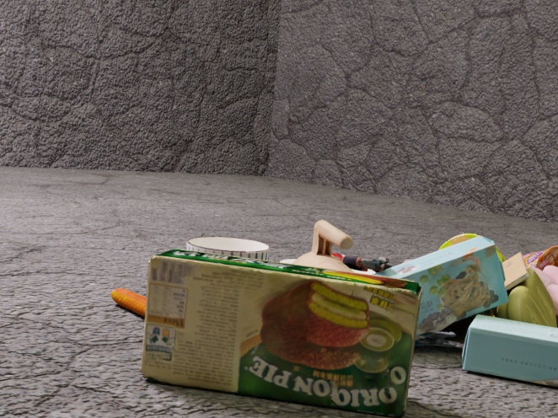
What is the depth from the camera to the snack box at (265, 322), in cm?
69.4
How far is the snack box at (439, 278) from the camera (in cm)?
89.6
